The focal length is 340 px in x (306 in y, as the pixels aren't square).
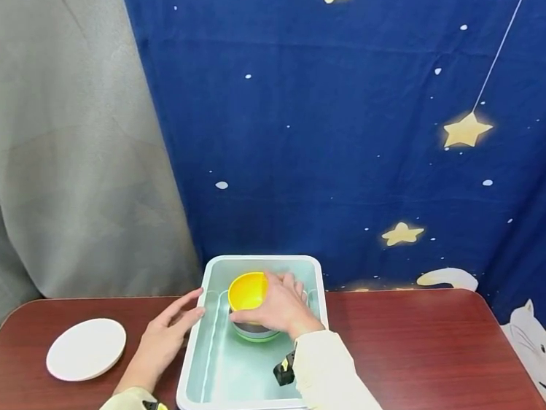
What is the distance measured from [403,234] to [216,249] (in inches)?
13.97

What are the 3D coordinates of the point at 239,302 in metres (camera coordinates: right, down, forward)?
(-0.057, 0.187, 0.614)

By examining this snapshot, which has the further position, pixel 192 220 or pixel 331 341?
pixel 192 220

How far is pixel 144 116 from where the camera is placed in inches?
18.13

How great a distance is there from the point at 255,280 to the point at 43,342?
0.40m

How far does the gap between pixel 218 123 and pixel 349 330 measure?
1.687ft

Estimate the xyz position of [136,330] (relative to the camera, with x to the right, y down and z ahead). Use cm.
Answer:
(-23.9, 24.8, 65.5)

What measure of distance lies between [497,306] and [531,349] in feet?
0.40

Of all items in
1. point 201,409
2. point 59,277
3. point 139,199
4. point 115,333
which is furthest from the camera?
point 59,277

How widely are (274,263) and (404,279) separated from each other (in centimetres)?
30.7

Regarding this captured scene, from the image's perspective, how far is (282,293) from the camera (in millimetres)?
553

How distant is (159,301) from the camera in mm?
750

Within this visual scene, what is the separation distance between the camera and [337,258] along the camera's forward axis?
68.3 centimetres

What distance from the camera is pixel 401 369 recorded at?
2.043 ft

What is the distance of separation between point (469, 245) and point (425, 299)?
18.6 centimetres

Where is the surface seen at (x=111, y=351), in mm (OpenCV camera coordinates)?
(-261, 267, 612)

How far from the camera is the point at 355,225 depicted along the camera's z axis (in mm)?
609

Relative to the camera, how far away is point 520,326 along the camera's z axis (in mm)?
623

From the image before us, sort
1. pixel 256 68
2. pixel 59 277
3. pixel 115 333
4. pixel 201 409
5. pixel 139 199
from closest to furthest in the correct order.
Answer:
1. pixel 256 68
2. pixel 201 409
3. pixel 139 199
4. pixel 115 333
5. pixel 59 277

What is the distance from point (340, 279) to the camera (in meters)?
0.74

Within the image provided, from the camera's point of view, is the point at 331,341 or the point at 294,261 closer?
the point at 331,341

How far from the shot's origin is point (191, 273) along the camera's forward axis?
706mm

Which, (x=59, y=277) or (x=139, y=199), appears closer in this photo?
(x=139, y=199)
